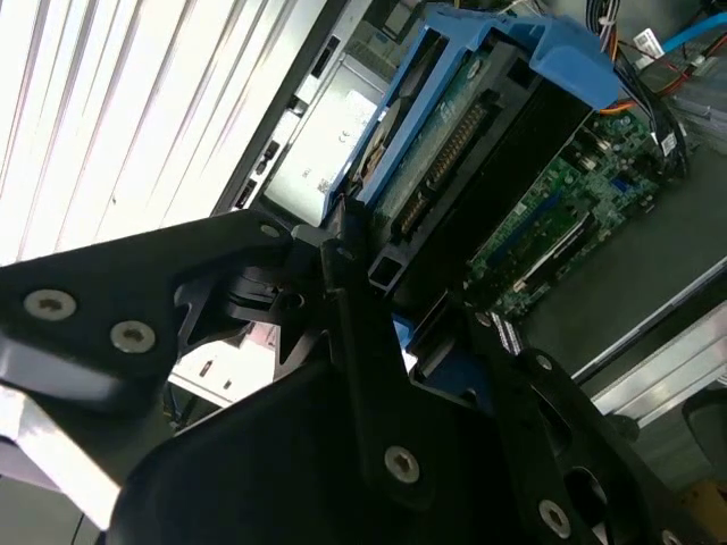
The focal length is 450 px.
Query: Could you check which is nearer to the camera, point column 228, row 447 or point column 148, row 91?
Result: Point column 228, row 447
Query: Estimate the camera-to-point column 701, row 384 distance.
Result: 24.0 inches
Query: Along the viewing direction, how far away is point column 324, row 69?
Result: 11.2 inches
